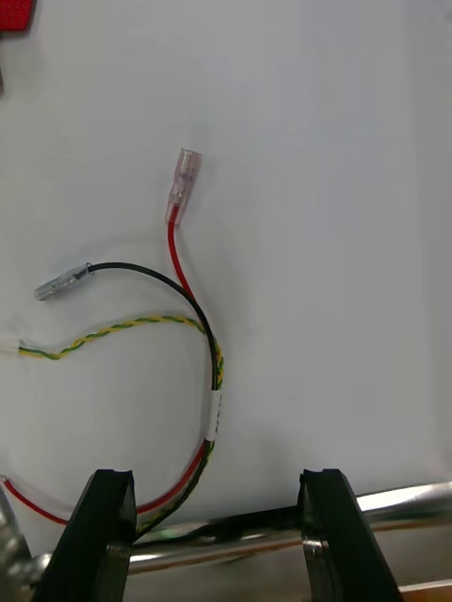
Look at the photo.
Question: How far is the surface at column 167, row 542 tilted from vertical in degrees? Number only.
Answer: 30

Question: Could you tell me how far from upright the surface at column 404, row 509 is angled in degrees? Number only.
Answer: 50

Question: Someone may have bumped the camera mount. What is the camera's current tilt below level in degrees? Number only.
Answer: 72

